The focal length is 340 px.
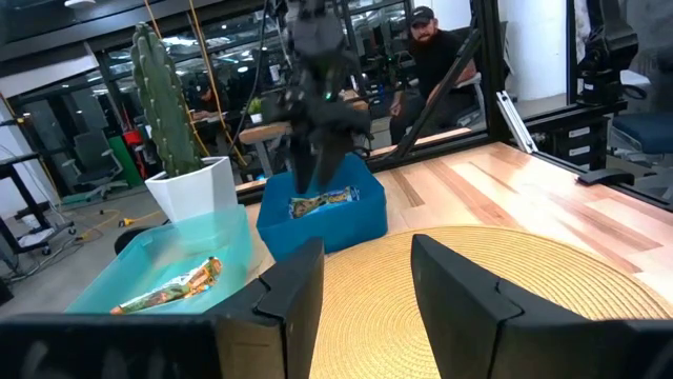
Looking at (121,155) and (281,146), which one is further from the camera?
(121,155)

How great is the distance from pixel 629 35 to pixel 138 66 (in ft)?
2.764

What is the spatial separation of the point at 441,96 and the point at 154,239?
59.7 cm

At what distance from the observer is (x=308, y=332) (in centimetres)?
8.0

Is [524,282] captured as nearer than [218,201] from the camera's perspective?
Yes

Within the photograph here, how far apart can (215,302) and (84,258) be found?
321.7 centimetres

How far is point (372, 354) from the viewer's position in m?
0.297

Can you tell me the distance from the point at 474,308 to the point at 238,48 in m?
4.142

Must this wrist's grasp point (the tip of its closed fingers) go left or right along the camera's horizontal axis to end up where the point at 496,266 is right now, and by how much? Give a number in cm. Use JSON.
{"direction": "right", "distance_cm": 15.9}

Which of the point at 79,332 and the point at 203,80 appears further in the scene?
the point at 203,80

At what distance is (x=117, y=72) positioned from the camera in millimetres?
3787

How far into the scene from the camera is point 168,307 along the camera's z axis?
391mm

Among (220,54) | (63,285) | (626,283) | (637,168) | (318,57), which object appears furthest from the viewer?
(220,54)

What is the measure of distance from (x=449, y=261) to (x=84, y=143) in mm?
4914

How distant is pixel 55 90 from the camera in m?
3.739

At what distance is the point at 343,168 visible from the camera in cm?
67.1

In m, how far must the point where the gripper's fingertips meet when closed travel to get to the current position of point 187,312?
0.346

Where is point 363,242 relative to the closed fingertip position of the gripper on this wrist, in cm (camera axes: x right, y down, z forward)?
(2.4, 5.1, 37.2)

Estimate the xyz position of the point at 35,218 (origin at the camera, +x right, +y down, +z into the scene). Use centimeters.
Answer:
(-316.1, 26.2, 349.9)

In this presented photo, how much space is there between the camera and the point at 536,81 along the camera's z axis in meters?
3.474

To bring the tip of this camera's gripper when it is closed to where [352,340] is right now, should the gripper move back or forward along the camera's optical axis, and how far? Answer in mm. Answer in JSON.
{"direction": "forward", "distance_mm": 209}

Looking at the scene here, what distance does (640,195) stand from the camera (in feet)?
1.392

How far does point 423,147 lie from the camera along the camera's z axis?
0.769m

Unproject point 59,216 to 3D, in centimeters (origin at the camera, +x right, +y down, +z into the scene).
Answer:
(-299.2, 24.7, 359.7)

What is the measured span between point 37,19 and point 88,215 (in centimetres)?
210.5

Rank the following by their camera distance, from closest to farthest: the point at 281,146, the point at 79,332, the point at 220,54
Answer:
the point at 79,332 < the point at 281,146 < the point at 220,54

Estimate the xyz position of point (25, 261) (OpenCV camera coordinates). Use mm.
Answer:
(-2931, 639, 3149)
